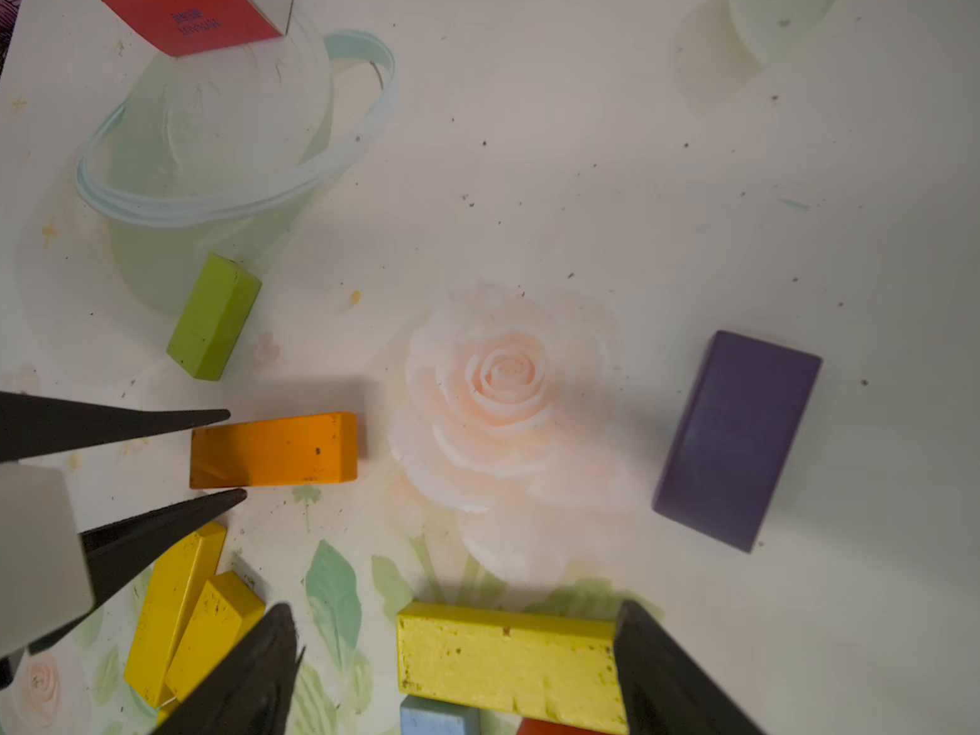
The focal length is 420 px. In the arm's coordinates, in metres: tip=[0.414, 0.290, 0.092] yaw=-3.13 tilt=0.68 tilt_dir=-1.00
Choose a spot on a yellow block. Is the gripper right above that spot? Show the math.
Yellow block: at (507, 662)
Spot straight below the gripper: (538, 527)
Error right in the picture: about -0.009 m
Error up in the picture: about -0.044 m
Picture right, in the arm's axes = (cos(yaw), sin(yaw)) = (cos(-3.13), sin(-3.13)) = (-1.000, -0.012)
Picture up, in the arm's axes = (-sin(yaw), cos(yaw)) = (0.012, -1.000)
Move = error right * picture right + error up * picture up = -0.009 * (-1.000, -0.012) + (-0.044) * (0.012, -1.000) = (0.008, 0.044) m
Target = tip + move = (0.414, 0.290) + (0.008, 0.044) = (0.422, 0.334) m
Length of the move = sqrt(0.008^2 + 0.044^2) = 0.045 m
Lined up (within 0.02 m)? 0.045 >= 0.02, so no
